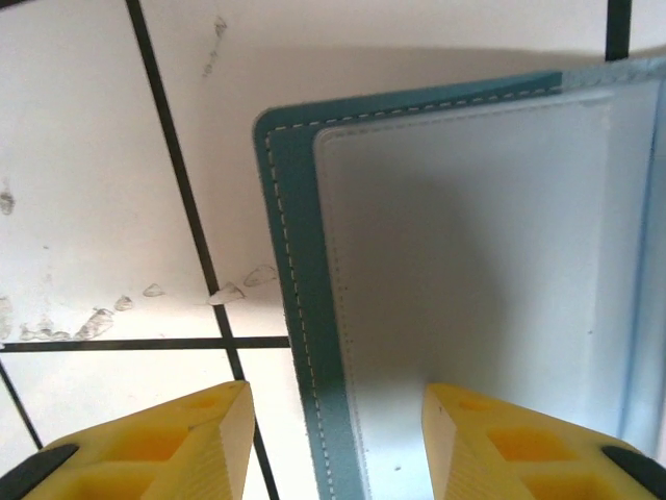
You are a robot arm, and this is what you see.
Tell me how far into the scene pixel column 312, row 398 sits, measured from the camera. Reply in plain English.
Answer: The z-distance from the camera to pixel column 312, row 398 is 4.4 inches.
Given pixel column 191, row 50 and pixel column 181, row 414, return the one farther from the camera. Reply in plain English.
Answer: Looking at pixel column 191, row 50 and pixel column 181, row 414, the one further back is pixel column 191, row 50.
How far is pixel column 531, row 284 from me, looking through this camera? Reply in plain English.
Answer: The distance between the lens and pixel column 531, row 284 is 3.8 inches.
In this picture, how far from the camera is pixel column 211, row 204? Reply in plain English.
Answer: The camera sees pixel column 211, row 204 at a depth of 4.3 inches.
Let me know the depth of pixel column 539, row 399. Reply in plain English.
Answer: Relative to the camera, pixel column 539, row 399 sits at a depth of 4.1 inches.
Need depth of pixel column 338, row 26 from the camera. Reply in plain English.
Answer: The picture puts pixel column 338, row 26 at a depth of 3.4 inches.
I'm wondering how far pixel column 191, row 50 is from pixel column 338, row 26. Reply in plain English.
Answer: Straight-line distance, pixel column 338, row 26 to pixel column 191, row 50: 1.4 inches.
